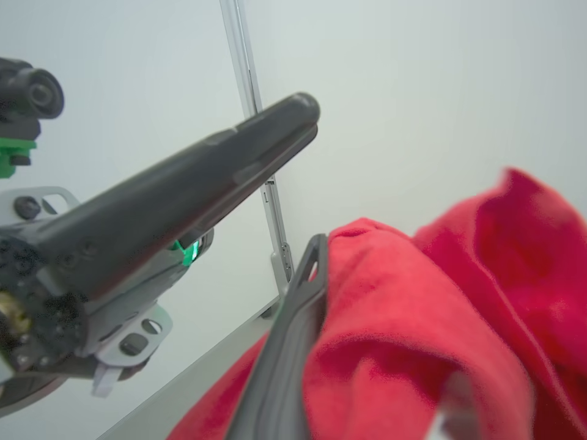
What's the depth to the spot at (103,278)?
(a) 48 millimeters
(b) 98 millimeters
(b) 98 millimeters
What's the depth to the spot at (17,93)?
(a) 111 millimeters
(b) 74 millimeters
(a) 111 millimeters
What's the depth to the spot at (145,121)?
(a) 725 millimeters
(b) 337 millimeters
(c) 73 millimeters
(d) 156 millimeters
(a) 725 millimeters
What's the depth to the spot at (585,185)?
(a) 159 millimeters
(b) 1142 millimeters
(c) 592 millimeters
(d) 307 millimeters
(c) 592 millimeters
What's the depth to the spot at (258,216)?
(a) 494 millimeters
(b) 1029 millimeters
(b) 1029 millimeters
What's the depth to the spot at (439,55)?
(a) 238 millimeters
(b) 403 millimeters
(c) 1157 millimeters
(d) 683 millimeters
(d) 683 millimeters
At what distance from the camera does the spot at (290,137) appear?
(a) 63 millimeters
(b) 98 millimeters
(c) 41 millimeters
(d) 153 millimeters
(b) 98 millimeters
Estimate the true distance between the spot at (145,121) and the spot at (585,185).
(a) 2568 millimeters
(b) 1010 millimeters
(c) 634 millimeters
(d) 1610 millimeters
(b) 1010 millimeters
